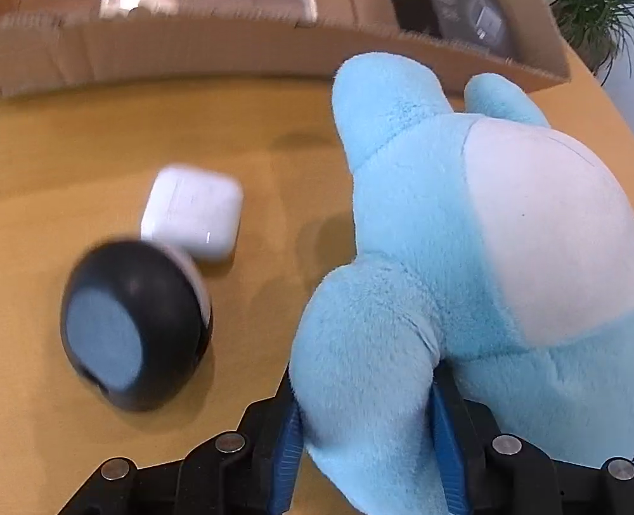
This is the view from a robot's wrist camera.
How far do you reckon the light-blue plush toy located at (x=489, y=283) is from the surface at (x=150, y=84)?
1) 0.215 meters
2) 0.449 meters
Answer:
1
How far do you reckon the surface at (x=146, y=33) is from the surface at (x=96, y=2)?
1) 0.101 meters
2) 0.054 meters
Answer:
1
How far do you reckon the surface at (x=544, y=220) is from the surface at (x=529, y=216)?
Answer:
0.004 meters
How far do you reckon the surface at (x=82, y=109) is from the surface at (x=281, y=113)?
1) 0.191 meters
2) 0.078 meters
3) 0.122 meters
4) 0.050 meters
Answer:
3
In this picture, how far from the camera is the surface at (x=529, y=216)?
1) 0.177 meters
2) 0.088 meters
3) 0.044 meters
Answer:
2
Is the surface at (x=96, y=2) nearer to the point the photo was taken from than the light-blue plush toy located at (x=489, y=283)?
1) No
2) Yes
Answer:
1
